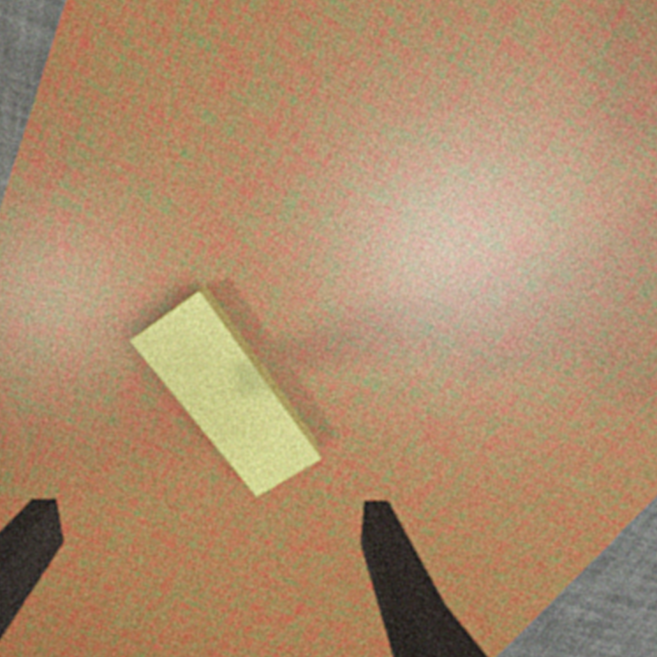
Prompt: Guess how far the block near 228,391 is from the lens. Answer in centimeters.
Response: I'd say 16.7 centimeters.

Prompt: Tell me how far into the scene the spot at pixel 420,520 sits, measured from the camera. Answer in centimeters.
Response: Somewhere near 21.3 centimeters.

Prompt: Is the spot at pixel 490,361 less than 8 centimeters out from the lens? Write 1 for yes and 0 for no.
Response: 0

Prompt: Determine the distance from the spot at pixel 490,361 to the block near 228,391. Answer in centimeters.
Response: approx 11.1 centimeters

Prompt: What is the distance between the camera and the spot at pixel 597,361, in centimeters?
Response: 20.6 centimeters or so.

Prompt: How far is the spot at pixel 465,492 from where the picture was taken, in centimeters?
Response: I'd estimate 21.3 centimeters.

